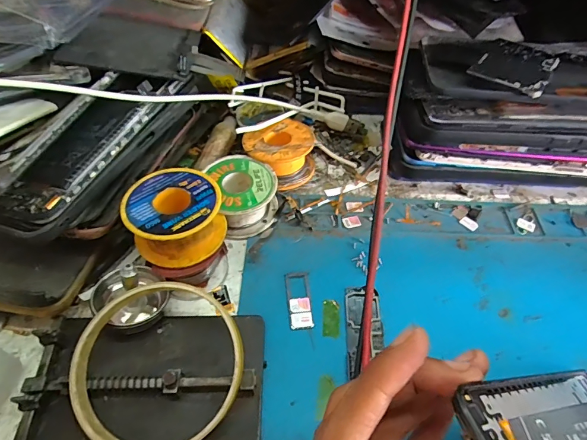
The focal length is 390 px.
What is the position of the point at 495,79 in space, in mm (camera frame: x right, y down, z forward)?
(132, -92, 247)

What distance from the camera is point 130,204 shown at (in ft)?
0.730

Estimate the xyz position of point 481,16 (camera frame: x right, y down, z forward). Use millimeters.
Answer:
(158, -171, 319)

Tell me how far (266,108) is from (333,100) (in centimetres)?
5.8

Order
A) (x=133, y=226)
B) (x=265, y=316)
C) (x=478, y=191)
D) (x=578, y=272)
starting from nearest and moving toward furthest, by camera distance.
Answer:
(x=133, y=226), (x=265, y=316), (x=578, y=272), (x=478, y=191)

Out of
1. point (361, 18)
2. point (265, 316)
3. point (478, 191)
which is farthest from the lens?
point (361, 18)

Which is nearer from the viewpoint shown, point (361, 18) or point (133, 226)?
point (133, 226)

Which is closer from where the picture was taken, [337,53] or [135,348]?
[135,348]

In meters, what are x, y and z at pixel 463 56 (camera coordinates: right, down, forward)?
(0.123, -0.118, 0.275)

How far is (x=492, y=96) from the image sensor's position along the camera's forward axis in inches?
9.80

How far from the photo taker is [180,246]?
0.739 ft

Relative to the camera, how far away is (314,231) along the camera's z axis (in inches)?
10.93

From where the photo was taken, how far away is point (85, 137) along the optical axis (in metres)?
0.251

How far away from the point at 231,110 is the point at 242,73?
32 millimetres

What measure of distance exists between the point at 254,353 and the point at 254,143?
14.8cm

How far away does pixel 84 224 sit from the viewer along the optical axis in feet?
0.757

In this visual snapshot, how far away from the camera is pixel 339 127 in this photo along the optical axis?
33.3cm

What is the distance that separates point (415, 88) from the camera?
26.5cm

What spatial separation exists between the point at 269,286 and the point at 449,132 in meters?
0.158

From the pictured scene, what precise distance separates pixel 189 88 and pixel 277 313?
18.0 cm

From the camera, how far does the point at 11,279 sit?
0.227 metres

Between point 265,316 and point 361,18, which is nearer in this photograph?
point 265,316

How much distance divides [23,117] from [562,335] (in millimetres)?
359
